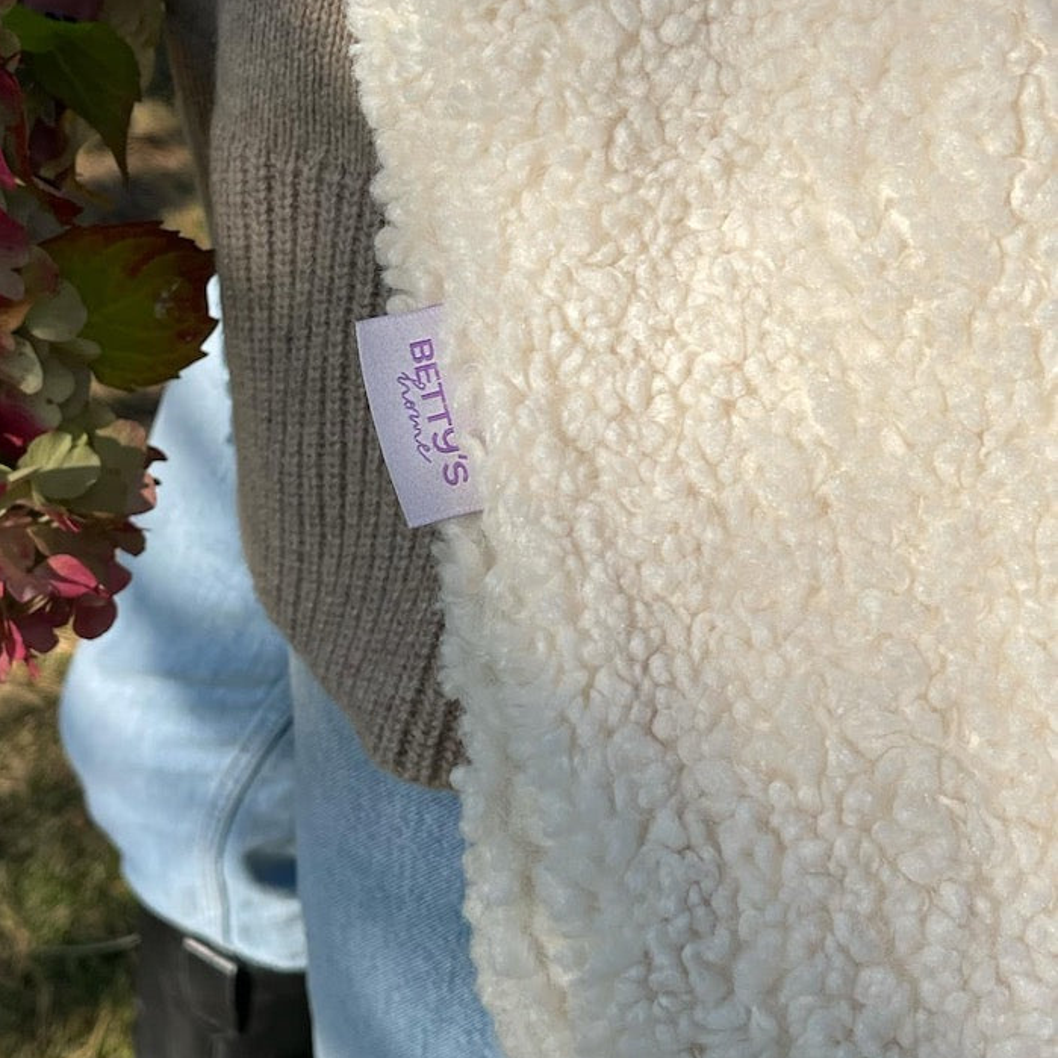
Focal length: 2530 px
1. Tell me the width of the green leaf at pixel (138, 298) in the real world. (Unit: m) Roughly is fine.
~0.05 m
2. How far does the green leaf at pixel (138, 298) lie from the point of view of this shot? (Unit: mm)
~799 mm
